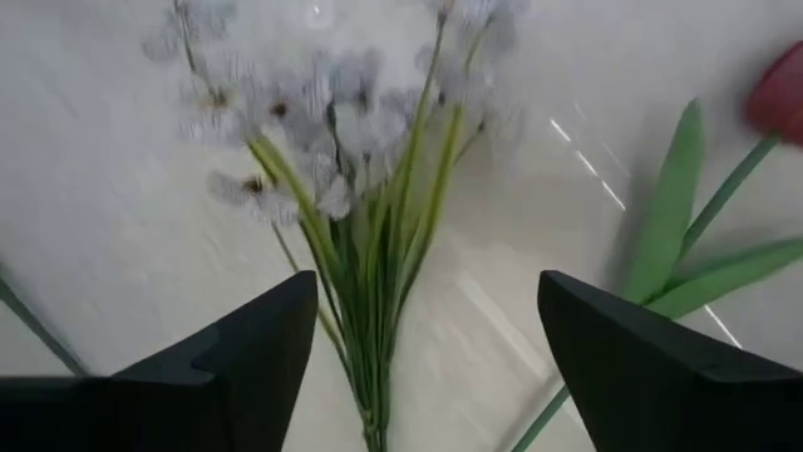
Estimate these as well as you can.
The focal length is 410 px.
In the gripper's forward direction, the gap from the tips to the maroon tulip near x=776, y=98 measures 54 millimetres.
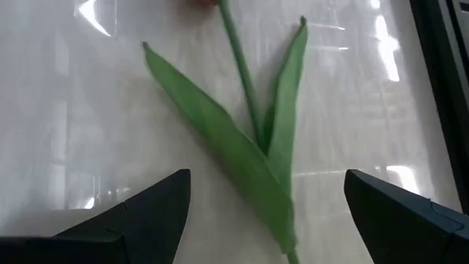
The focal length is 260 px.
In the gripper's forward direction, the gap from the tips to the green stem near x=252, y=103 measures 21 millimetres.
